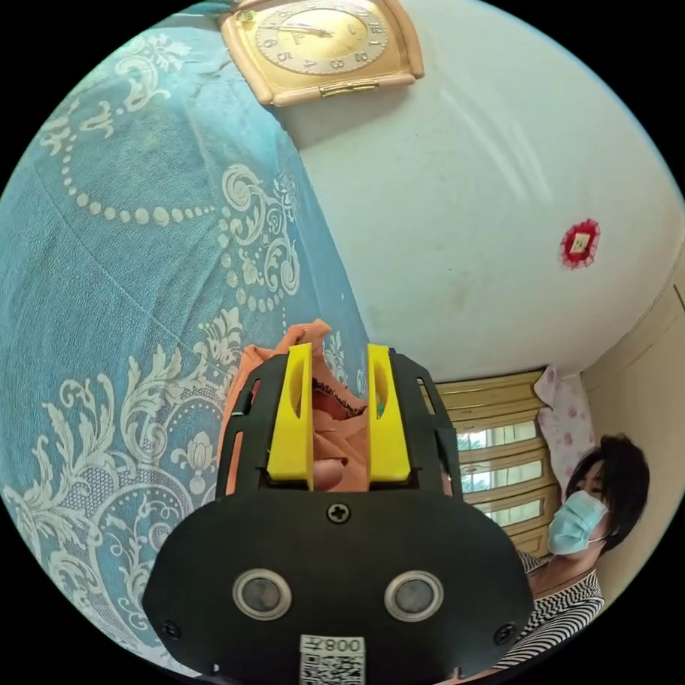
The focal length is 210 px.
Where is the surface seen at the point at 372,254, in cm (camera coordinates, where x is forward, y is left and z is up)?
(88.1, -13.1, 38.6)

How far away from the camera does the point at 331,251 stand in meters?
0.739

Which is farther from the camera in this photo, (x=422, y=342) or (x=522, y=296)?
(x=422, y=342)

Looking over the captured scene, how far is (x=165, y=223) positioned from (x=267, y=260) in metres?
0.212

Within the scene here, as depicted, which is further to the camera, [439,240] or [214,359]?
[439,240]

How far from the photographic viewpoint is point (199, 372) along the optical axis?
21.1 cm

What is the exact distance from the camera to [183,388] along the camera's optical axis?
18.5 cm

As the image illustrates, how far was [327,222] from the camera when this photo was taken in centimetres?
74.6

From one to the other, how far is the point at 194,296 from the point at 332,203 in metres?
0.664

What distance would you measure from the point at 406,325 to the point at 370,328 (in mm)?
233

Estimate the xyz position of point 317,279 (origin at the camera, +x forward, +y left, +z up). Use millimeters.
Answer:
(597, 73, 183)

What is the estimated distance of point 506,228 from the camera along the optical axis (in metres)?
0.663

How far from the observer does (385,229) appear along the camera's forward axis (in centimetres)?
77.0

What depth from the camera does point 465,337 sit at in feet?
4.660

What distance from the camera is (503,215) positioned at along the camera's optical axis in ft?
2.024

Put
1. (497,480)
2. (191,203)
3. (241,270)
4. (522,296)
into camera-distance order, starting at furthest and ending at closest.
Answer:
1. (497,480)
2. (522,296)
3. (241,270)
4. (191,203)

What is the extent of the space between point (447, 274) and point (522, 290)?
0.524m

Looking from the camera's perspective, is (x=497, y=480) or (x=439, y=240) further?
(x=497, y=480)

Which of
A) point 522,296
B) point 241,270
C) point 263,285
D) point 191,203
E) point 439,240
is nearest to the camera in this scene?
point 191,203

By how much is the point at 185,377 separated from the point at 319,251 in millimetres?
555

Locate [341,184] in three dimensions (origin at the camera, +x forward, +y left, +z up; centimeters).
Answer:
(61.5, 0.1, 54.5)

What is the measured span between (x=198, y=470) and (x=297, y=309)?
1.225ft

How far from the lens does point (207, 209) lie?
0.221 m
